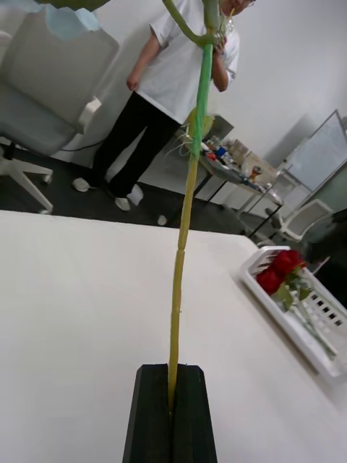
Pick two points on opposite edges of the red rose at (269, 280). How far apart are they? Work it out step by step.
Actual span ~ 6.5 cm
Edge pixels: (259, 273), (278, 286)
Span in pixels = sqrt((278 - 259)**2 + (286 - 273)**2) = 23 px
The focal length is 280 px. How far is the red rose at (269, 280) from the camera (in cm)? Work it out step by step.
Distance from the camera = focal length * actual span / span in pixels = 280 * 6.5 / 23 = 79.1 cm
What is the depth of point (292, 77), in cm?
280.4
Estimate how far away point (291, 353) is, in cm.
70.2
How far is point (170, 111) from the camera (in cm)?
177.1
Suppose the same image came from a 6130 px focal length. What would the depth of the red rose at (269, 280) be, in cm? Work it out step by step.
Distance from the camera = focal length * actual span / span in pixels = 6130 * 6.5 / 23 = 1732.4 cm
